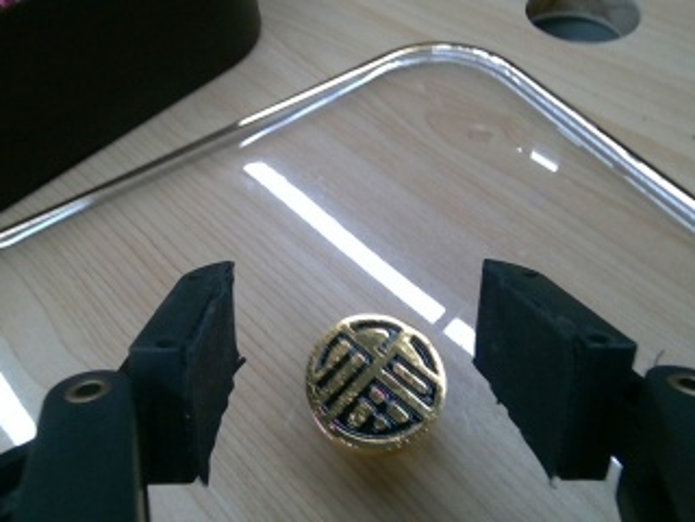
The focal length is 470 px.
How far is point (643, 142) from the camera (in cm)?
17.7
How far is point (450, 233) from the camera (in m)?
0.163
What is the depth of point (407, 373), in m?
0.109
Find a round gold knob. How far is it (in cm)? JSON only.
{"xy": [376, 383], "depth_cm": 10.9}
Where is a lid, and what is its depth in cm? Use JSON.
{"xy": [183, 205], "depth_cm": 18.2}
